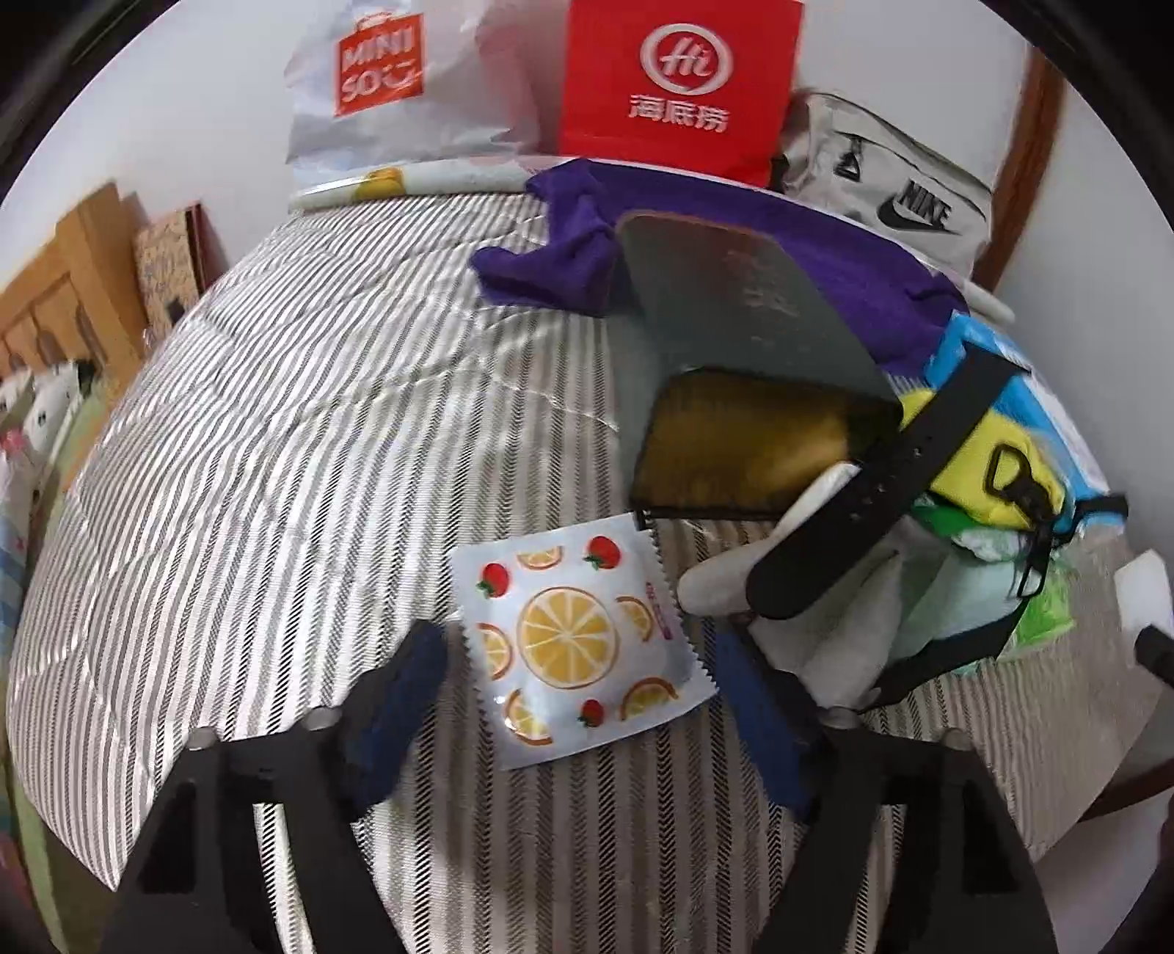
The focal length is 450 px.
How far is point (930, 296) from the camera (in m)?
0.288
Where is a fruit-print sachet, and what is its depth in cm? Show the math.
Pixel: (580, 654)
Endpoints: (473, 662), (675, 606)
Apparent size = √((675 − 473)² + (662 − 606)²) = 210 px
Real size ≈ 6.1 cm
Depth = focal length × real size ÷ apparent size = 450 × 6.1 ÷ 210 = 13.1 cm
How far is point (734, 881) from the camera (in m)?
0.087
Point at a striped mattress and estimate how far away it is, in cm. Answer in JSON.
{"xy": [340, 419], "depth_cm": 16.5}
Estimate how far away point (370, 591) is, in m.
0.126
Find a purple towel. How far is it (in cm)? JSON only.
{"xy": [890, 296], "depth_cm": 30.1}
